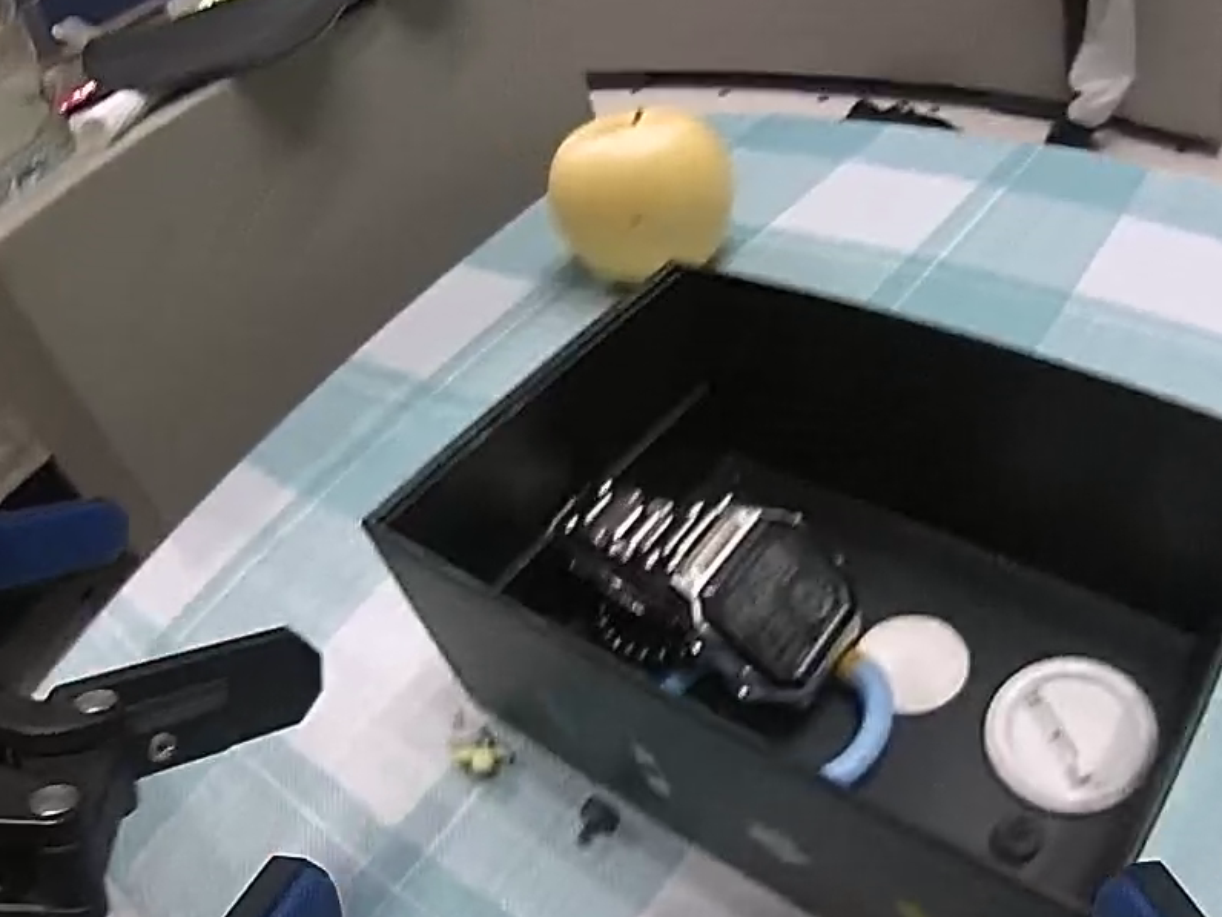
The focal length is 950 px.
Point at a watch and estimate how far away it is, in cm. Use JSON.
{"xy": [723, 584], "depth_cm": 21.1}
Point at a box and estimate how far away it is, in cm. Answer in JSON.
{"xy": [1047, 509], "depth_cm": 23.2}
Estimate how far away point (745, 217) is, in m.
0.41
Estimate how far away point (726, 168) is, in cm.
35.2
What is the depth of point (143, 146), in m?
0.32
